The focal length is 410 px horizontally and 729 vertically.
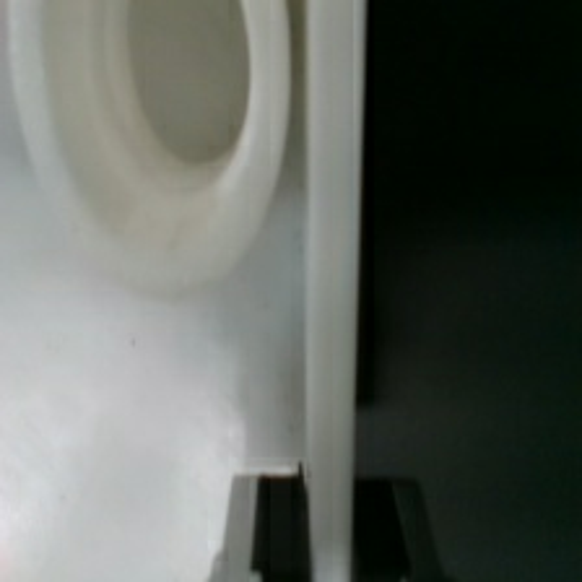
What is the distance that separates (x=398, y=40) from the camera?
3.50 inches

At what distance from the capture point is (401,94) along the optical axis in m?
0.09

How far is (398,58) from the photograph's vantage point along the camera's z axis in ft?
0.29

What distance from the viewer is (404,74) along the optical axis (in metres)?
0.09
